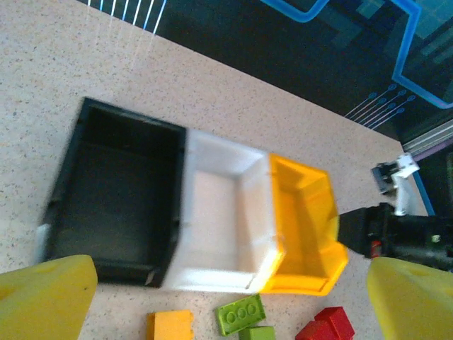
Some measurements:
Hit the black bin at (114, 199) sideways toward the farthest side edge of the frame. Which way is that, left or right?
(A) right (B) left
A
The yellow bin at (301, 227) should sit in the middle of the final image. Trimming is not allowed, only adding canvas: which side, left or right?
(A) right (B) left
A
